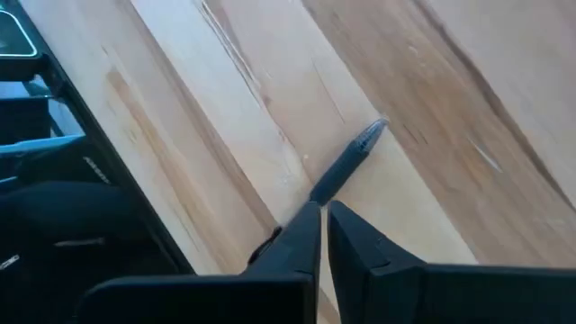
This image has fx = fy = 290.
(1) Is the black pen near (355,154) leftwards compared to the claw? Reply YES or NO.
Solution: NO
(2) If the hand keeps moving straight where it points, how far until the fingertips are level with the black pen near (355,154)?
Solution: 0.044 metres forward.
